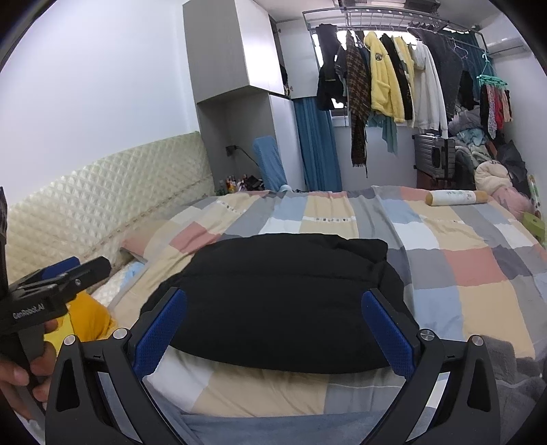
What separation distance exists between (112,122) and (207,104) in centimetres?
76.5

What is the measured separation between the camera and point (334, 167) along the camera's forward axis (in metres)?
2.203

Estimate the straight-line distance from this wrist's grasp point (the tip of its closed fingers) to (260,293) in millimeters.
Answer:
205

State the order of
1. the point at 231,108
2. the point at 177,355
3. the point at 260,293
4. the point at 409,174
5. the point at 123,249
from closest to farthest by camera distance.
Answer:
1. the point at 260,293
2. the point at 177,355
3. the point at 123,249
4. the point at 231,108
5. the point at 409,174

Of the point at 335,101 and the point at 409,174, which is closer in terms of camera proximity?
the point at 335,101

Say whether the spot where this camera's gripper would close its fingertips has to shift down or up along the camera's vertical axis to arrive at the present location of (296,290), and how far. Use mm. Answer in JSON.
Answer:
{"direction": "down", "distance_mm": 60}

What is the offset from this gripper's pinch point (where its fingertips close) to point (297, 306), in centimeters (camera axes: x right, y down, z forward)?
(3.7, 7.9, 16.7)

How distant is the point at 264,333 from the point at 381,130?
2.357 meters

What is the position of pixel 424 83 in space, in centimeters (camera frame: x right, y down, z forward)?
(110.7, -104.7, 93.3)

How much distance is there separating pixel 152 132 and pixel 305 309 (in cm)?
130.0

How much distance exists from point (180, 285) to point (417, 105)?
179.6 centimetres

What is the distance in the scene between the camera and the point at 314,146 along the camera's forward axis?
7.034 ft

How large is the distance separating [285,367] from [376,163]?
7.758 ft

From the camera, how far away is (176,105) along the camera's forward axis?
1198 millimetres

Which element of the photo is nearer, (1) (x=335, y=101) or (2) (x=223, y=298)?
(2) (x=223, y=298)

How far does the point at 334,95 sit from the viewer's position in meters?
1.550

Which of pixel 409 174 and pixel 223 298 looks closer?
pixel 223 298

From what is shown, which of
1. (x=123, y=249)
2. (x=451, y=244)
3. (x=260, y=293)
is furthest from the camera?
(x=123, y=249)

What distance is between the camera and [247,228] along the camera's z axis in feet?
2.895

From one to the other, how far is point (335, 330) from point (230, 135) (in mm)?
1736

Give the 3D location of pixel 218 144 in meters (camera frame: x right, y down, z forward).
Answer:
(-0.417, -0.661, 1.544)

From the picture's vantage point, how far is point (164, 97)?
1.079 metres

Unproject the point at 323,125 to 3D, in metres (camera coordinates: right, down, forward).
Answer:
(0.563, -1.101, 2.017)

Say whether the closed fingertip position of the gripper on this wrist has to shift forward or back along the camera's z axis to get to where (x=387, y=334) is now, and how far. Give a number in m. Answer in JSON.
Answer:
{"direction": "back", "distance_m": 0.052}

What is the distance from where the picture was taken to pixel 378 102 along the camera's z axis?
3.434ft

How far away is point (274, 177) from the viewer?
4.716 feet

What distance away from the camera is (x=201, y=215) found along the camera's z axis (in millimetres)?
952
